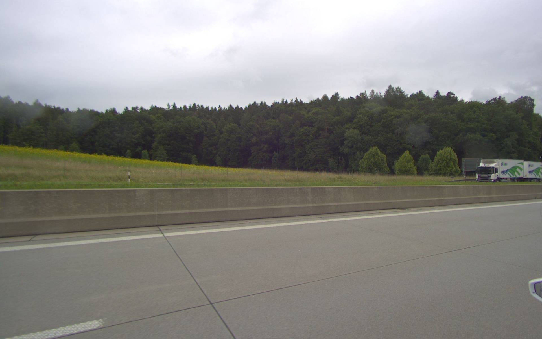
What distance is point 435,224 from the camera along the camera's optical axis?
8.11 metres

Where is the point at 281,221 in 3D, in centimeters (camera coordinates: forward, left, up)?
(804, -24, -138)

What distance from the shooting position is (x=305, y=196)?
1008cm

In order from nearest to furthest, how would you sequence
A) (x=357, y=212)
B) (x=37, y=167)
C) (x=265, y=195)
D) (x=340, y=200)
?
(x=265, y=195)
(x=357, y=212)
(x=340, y=200)
(x=37, y=167)

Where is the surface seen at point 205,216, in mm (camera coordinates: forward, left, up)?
(8185, 1996, -1275)

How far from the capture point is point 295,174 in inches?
1443

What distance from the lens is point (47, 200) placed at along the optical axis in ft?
21.1

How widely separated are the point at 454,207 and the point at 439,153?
204 ft

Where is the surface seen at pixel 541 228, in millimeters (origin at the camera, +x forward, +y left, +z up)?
(7816, -7536, -1526)

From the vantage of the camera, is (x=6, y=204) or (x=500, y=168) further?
(x=500, y=168)

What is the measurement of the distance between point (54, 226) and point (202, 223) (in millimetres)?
3343

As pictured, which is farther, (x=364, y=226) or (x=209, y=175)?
(x=209, y=175)

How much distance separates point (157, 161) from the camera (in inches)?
1848

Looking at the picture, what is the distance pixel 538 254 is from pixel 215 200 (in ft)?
24.4

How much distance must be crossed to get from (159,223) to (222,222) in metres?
1.67

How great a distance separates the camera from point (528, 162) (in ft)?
159

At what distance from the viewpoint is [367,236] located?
21.1 feet

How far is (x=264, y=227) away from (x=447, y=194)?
472 inches

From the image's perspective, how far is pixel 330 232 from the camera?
6678 millimetres

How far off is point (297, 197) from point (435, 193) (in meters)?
8.62

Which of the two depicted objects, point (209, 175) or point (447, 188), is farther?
point (209, 175)

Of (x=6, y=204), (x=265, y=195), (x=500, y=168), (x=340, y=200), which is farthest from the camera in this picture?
(x=500, y=168)

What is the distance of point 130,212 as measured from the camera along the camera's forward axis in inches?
285
